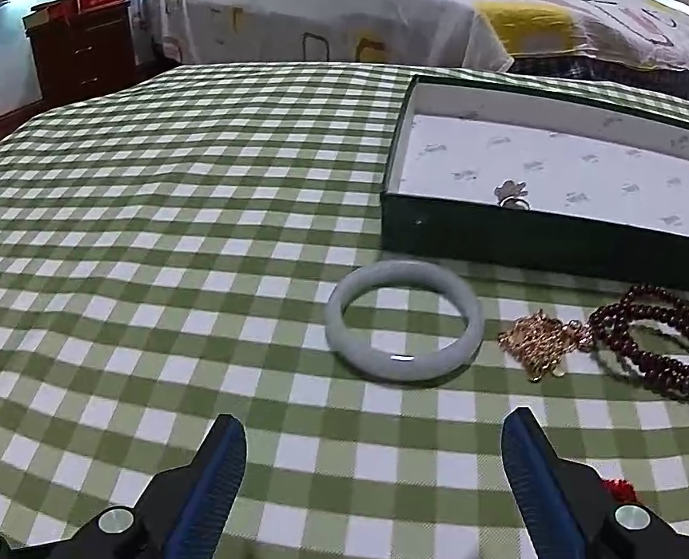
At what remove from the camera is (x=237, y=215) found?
28.5 cm

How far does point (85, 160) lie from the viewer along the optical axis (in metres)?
0.365

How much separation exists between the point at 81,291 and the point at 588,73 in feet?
2.711

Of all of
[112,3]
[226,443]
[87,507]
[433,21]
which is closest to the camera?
[226,443]

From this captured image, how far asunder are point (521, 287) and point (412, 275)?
55 millimetres

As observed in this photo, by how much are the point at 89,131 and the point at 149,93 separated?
9.6cm

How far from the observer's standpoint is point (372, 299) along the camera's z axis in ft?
0.746

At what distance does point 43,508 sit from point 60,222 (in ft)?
0.684

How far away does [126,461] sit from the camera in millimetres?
162

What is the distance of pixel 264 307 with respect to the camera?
0.224 m

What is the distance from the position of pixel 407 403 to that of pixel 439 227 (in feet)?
0.306

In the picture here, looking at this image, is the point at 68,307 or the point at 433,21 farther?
the point at 433,21

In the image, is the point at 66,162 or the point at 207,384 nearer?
the point at 207,384

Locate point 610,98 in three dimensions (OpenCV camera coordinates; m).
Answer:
(0.330, -0.232, 0.522)

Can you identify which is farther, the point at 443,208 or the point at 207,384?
the point at 443,208

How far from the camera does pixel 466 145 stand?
352 millimetres

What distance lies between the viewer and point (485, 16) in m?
0.580

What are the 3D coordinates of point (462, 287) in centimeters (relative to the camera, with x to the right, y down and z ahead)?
(5.4, 0.3, 22.0)

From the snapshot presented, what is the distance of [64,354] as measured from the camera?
20.1 centimetres

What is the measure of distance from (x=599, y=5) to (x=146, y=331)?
46.94 inches

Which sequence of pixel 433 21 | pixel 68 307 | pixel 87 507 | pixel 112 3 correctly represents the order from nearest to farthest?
pixel 87 507
pixel 68 307
pixel 433 21
pixel 112 3

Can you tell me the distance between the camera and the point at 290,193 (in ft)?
0.991

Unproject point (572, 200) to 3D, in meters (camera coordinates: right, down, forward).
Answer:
(0.149, -0.053, 0.294)
